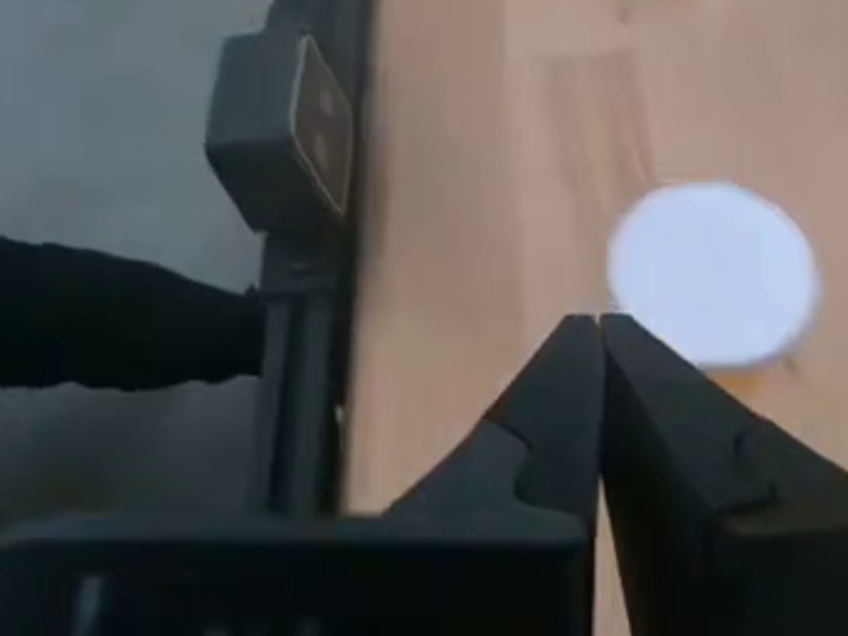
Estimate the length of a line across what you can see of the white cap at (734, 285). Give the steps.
True size ≈ 4.8 cm
Opposite edges: (631, 207), (800, 335)
Apparent size = sqrt((800 - 631)^2 + (335 - 207)^2) = 212 px
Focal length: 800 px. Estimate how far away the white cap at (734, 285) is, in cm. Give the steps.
Depth = focal length * true size / apparent size = 800 * 4.8 / 212 = 18.1 cm
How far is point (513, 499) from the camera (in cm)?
6.1
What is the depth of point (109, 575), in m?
0.034
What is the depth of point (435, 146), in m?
0.279
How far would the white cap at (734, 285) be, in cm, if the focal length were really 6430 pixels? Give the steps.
Depth = focal length * true size / apparent size = 6430 * 4.8 / 212 = 145.6 cm
